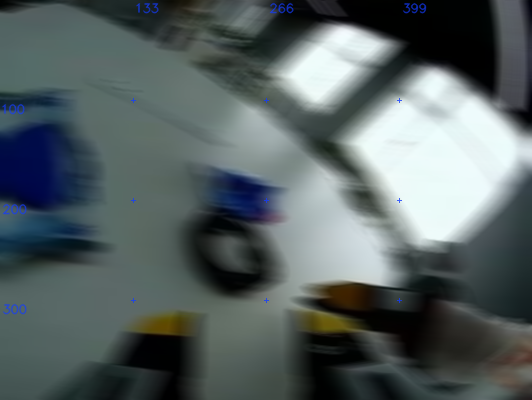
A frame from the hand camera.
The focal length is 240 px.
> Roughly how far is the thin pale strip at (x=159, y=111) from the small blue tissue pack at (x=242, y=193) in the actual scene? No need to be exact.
0.2 m
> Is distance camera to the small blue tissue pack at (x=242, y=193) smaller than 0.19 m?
No
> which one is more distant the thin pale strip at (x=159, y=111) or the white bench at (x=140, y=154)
The thin pale strip
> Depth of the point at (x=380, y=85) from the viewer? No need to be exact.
2.6 m
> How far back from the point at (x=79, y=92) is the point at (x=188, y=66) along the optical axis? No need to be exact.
0.5 m
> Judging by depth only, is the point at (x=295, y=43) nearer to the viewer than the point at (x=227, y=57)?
No
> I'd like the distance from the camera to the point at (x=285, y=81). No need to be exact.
4.0 m
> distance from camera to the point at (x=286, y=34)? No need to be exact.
4.3 m
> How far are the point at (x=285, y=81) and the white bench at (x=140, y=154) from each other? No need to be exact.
4.3 m
